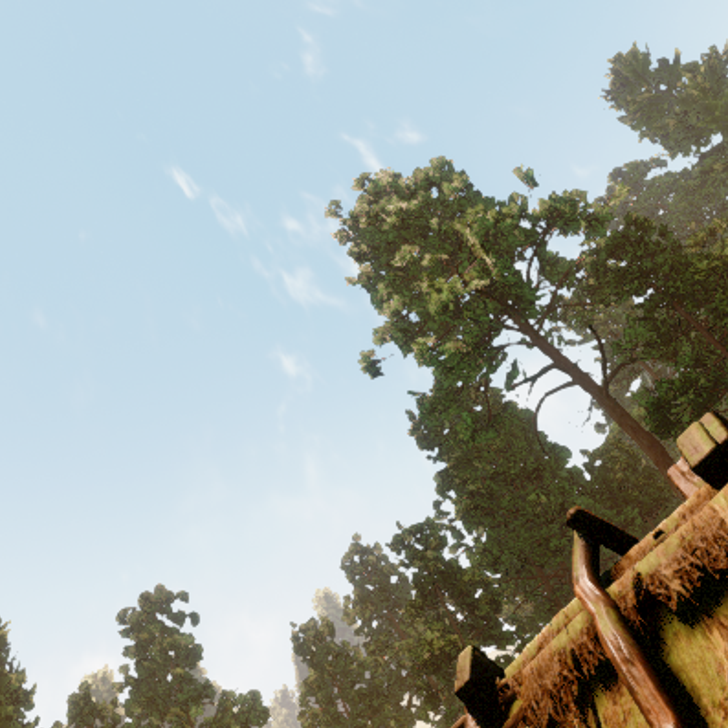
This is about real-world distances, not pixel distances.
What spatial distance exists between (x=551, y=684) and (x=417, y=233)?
48.8 metres

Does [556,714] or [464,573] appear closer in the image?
[556,714]

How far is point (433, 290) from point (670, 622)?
1413 inches

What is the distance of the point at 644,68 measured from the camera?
77.3 meters

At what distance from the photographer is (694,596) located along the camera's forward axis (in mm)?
2784

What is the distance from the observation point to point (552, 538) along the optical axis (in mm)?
41708

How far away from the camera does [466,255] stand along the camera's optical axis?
4296 centimetres

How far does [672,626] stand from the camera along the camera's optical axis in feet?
9.18

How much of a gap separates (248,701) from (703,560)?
47261 millimetres

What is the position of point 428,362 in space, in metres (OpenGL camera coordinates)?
(3.90, 0.00, -36.90)

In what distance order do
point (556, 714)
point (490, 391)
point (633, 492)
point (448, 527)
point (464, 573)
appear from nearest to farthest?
1. point (556, 714)
2. point (464, 573)
3. point (633, 492)
4. point (448, 527)
5. point (490, 391)

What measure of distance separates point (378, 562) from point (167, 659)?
2164cm

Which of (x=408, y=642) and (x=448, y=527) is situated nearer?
(x=408, y=642)

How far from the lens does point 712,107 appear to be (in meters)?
67.5

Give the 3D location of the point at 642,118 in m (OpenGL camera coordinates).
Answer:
(34.45, 30.31, -76.74)

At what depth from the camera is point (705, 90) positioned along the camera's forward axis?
67.9 m

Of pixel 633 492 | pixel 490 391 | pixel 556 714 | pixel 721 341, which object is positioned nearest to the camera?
pixel 556 714

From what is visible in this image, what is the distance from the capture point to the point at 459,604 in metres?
39.7

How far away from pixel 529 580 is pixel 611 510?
8.60m

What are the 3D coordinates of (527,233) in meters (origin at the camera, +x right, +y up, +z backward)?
(10.02, 7.96, -37.52)

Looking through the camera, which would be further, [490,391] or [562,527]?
[490,391]

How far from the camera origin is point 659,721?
7.59ft

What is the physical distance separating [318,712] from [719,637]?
47568 mm
